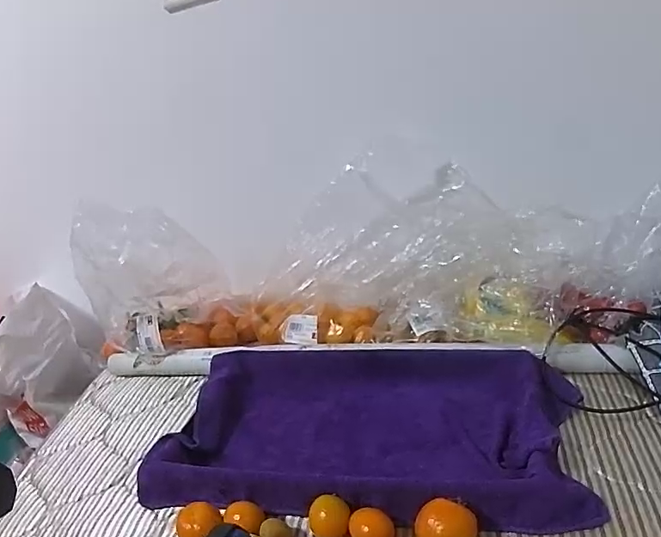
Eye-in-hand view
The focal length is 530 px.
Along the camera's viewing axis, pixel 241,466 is 465 mm out.
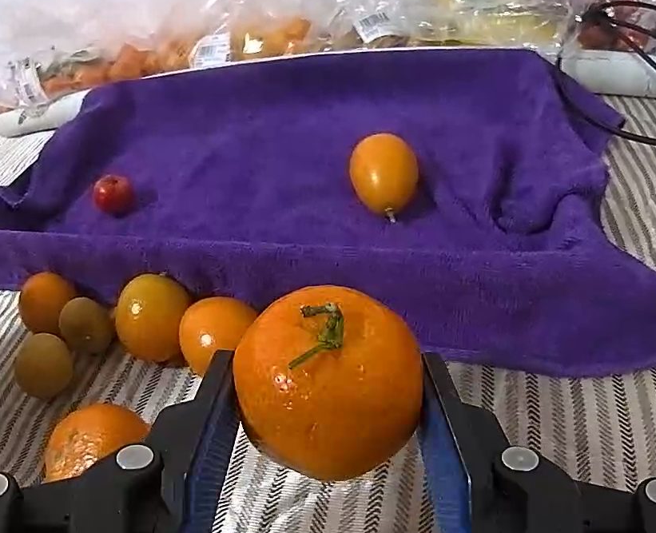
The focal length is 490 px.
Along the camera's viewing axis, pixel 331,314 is 102 mm out.
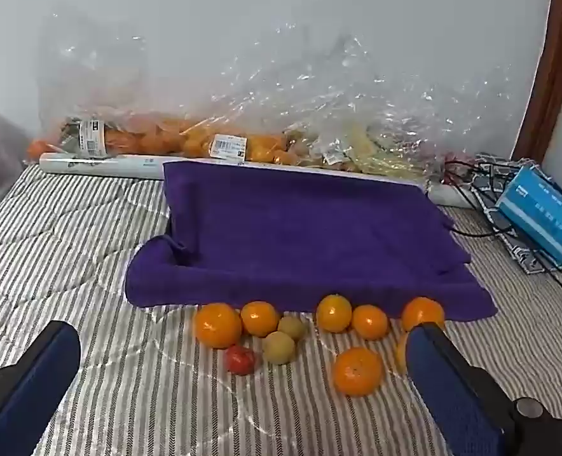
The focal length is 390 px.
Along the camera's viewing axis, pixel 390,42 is 607 mm out.
